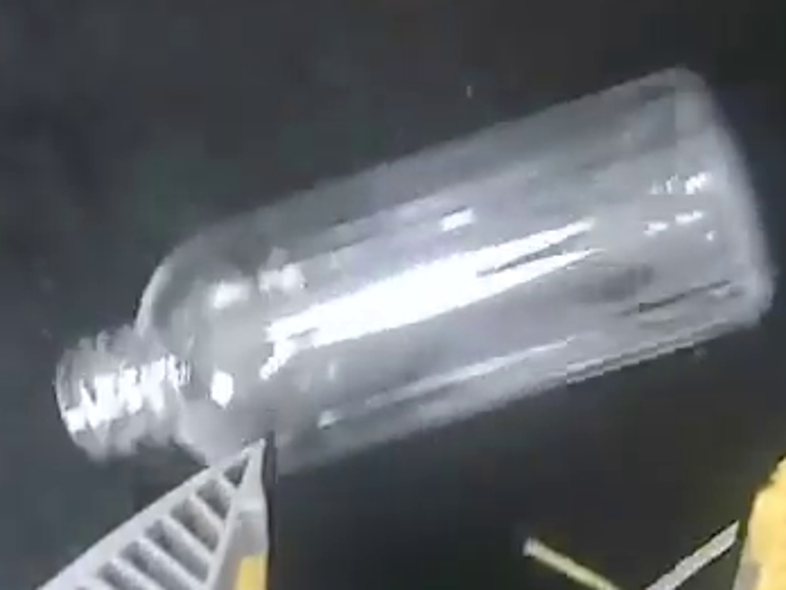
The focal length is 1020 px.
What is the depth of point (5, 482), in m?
0.21
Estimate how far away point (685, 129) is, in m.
0.18
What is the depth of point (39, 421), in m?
0.20
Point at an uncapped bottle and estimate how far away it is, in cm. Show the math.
Position in the image: (448, 272)
Edge pixels: (62, 413), (750, 183)
Span in pixels = √((750 − 62)² + (413 − 183)²) = 725 px
Real span ≈ 13.8 cm
Depth = focal length × real span ÷ span in pixels = 1020 × 13.8 ÷ 725 = 19.4 cm
